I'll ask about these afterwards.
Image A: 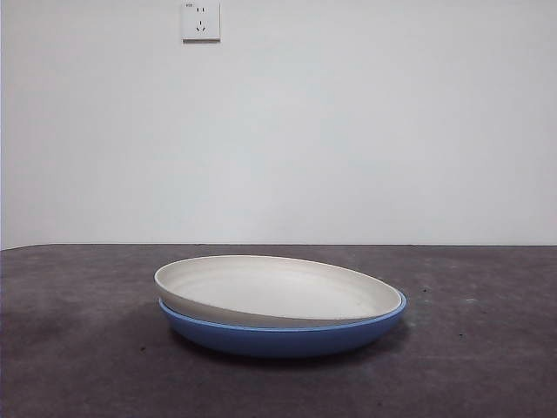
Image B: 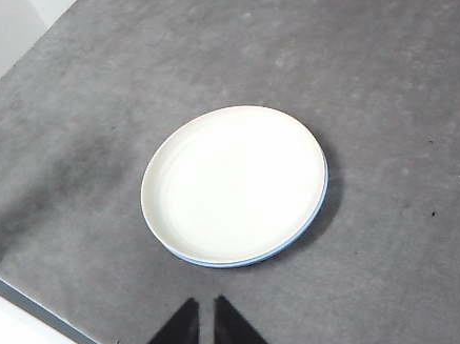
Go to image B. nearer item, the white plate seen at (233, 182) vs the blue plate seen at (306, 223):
the blue plate
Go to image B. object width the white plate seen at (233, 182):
199 millimeters
